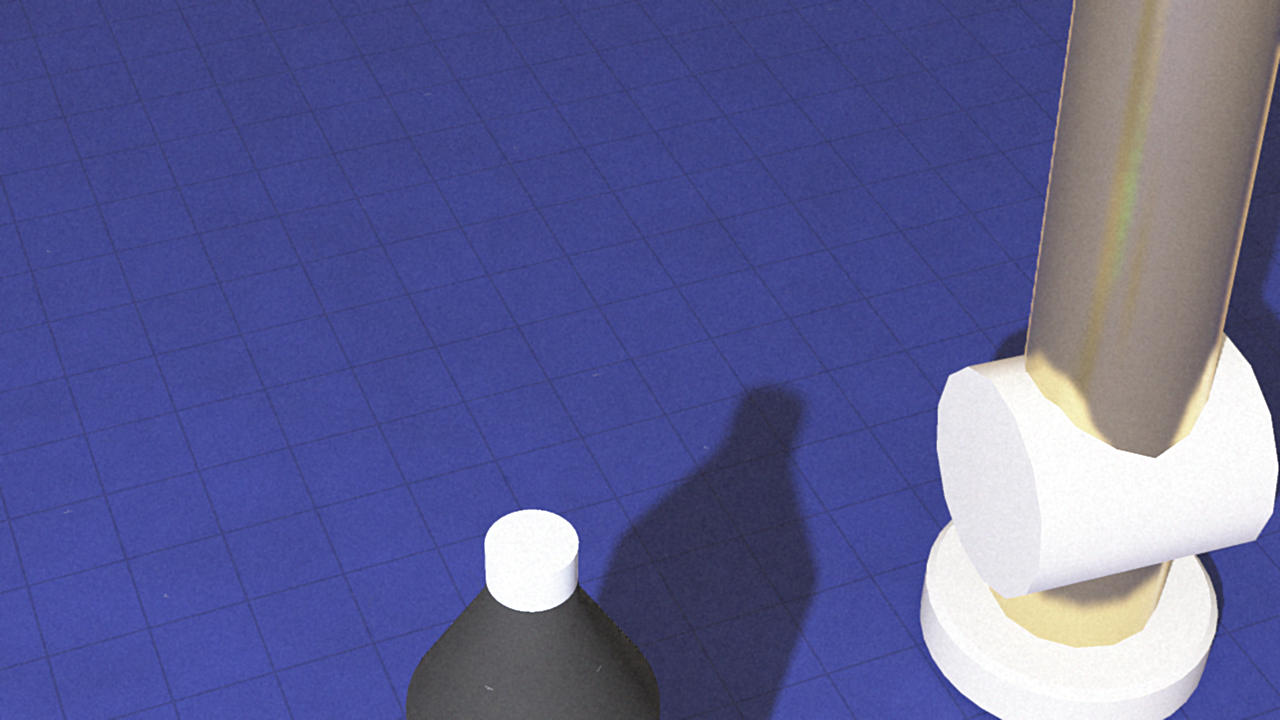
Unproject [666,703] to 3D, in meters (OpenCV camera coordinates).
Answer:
(0.013, 0.166, 1.045)

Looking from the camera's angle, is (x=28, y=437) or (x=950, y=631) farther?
(x=28, y=437)

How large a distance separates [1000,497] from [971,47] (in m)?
0.581

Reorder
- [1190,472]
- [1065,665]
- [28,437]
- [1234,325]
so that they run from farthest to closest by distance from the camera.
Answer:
1. [1234,325]
2. [28,437]
3. [1065,665]
4. [1190,472]

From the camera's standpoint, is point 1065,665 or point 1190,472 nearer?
point 1190,472

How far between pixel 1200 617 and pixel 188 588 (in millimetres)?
503

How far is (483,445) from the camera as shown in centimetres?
117.7

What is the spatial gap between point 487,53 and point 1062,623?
631mm

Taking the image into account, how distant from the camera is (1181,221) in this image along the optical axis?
34.55 inches

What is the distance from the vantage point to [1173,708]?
1.041m

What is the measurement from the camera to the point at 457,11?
4.935ft

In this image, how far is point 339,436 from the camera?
1180 mm

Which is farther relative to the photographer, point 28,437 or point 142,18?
point 142,18

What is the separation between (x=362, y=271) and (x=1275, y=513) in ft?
1.770

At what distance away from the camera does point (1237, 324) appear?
4.170 ft

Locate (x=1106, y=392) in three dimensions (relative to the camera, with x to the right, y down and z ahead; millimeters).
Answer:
(202, 14, 934)

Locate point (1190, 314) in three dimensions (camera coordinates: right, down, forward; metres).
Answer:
(0.232, -0.019, 0.910)

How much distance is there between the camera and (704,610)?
1091 millimetres

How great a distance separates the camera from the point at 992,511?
99.2 cm

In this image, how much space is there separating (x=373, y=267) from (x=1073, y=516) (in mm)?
506

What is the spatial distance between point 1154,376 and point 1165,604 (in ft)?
0.573

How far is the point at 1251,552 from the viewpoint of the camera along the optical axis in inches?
44.55

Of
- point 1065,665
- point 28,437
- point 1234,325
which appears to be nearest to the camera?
point 1065,665
